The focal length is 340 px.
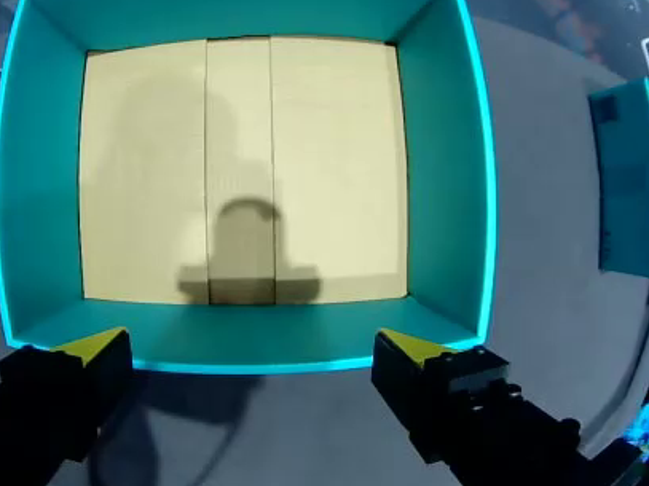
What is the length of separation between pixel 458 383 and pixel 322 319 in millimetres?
229

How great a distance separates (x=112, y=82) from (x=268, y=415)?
0.414m

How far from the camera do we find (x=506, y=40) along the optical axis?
0.373 meters

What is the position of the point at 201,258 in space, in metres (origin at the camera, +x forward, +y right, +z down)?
(0.317, -0.120, 0.017)

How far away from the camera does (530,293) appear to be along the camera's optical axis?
0.415m

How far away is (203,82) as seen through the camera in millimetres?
298

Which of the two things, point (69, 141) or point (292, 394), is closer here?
point (69, 141)

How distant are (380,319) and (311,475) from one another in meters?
0.266

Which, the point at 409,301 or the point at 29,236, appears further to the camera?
the point at 409,301

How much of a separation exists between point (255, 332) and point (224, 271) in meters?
0.088

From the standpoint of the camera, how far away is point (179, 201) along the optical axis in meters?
0.307

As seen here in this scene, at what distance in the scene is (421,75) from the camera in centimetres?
29.6

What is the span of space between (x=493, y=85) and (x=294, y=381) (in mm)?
440

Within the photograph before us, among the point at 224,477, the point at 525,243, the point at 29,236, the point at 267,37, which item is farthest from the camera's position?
the point at 525,243

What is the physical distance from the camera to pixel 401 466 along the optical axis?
15.91 inches

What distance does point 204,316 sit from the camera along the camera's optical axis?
0.287m

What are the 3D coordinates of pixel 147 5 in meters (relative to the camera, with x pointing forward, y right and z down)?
(0.210, -0.146, -0.207)

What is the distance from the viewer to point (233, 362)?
20.4 centimetres

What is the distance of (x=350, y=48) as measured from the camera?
324 millimetres

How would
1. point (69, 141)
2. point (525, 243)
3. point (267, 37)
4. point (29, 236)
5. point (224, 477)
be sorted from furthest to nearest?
point (525, 243) → point (224, 477) → point (267, 37) → point (69, 141) → point (29, 236)

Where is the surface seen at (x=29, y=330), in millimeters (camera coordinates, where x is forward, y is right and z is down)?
(187, -230, 79)

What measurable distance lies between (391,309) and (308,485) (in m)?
0.286

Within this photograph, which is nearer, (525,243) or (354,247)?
(354,247)
